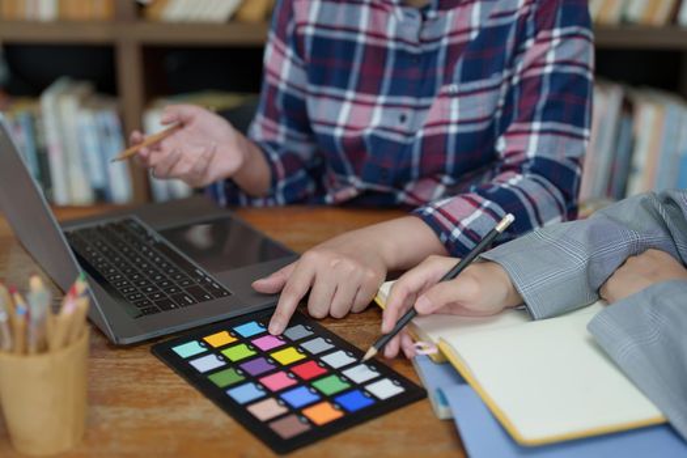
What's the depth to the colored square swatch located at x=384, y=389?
112.3 cm.
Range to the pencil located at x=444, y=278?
122.1 cm.
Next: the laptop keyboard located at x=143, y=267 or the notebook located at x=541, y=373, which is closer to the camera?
The notebook.
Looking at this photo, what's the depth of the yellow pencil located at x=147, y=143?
152.4 cm.
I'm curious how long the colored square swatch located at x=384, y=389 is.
3.2 cm.
